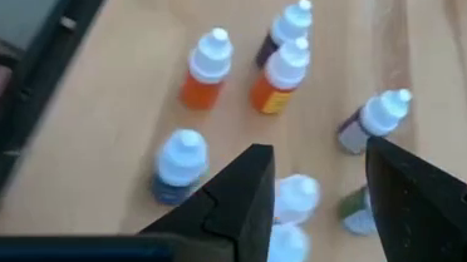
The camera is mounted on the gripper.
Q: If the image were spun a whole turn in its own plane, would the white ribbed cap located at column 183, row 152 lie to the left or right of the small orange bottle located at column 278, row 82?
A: left
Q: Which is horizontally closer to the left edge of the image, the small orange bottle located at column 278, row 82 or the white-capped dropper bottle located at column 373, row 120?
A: the small orange bottle
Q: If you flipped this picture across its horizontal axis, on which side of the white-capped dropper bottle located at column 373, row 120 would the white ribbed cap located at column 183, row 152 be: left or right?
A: left
